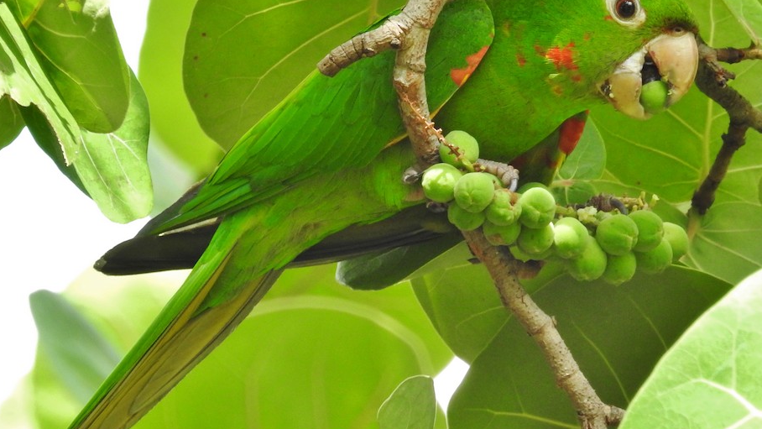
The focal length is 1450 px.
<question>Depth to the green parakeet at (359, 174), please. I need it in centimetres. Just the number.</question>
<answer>48.4</answer>
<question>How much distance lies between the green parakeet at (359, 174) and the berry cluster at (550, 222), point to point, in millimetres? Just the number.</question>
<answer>100</answer>
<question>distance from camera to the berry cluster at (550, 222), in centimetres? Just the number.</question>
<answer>40.4</answer>
